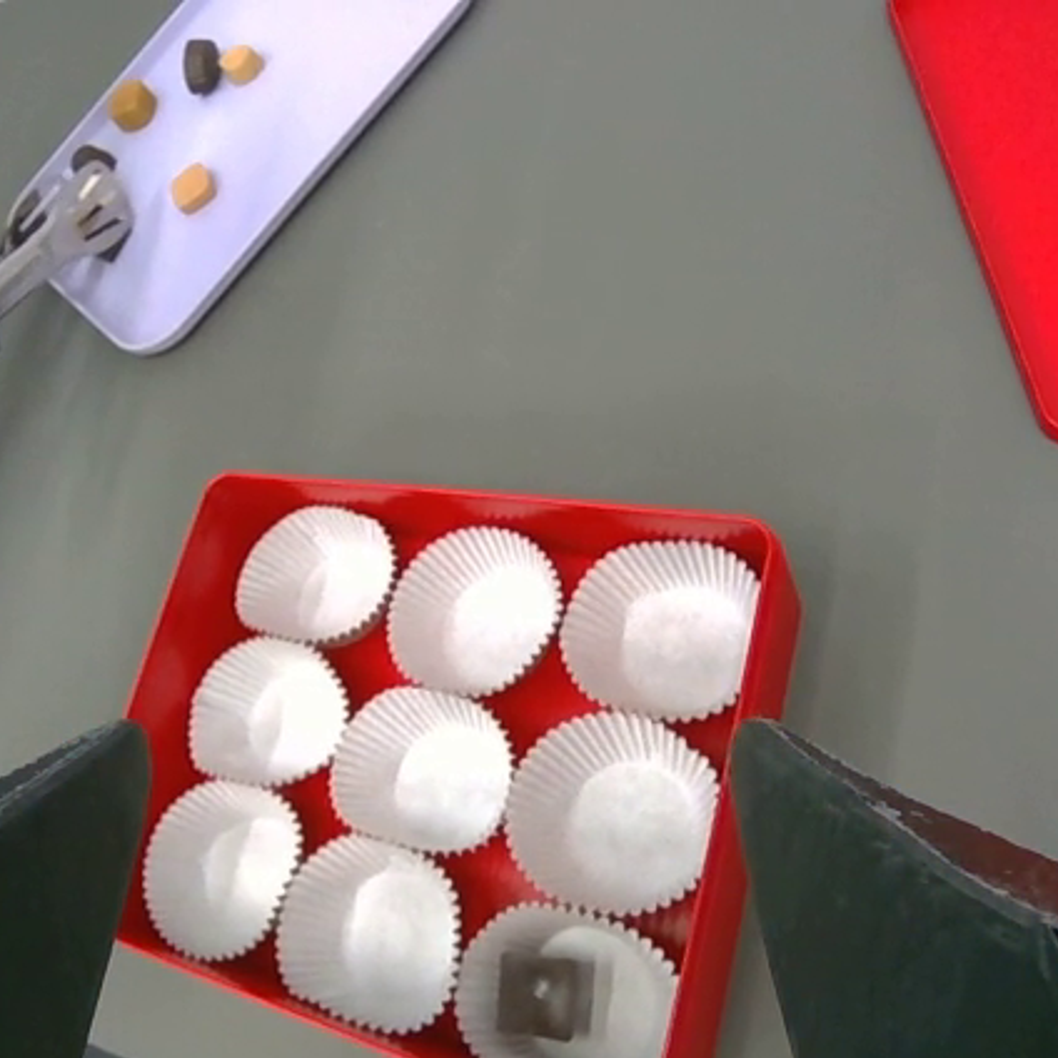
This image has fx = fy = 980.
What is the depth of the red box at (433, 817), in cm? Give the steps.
True span ≈ 20.8 cm
Opposite edges: (387, 1055), (497, 494)
Apparent span = √((497 - 387)² + (1055 - 494)²) = 572 px
Distance = focal length × true span / apparent span = 980 × 20.8 / 572 = 35.6 cm
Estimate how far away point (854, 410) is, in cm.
38.5
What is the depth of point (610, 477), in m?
0.419
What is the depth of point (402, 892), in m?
0.374
